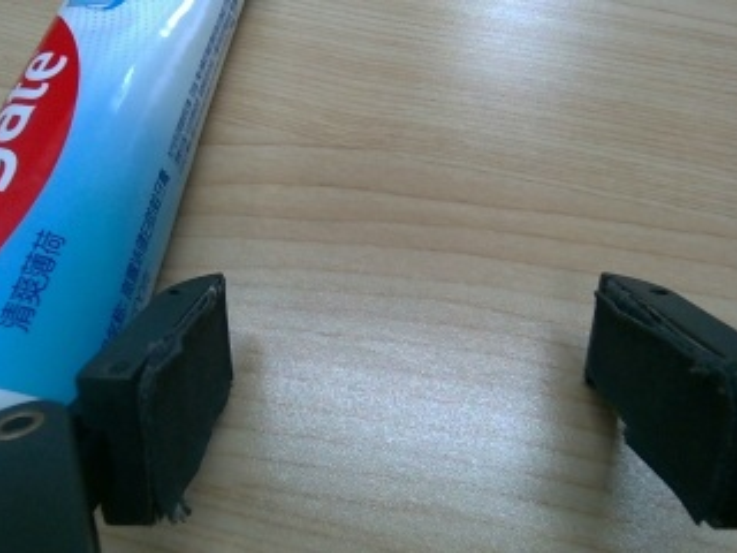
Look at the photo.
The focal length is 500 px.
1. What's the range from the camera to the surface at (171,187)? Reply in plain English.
Roughly 113 millimetres from the viewpoint.
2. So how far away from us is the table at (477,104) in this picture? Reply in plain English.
147 millimetres.
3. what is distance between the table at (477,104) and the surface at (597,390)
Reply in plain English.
About 86 millimetres, straight-line.
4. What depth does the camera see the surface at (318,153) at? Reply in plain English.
The depth is 138 millimetres.
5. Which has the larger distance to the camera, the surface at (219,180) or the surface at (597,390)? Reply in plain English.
The surface at (219,180) is further away.
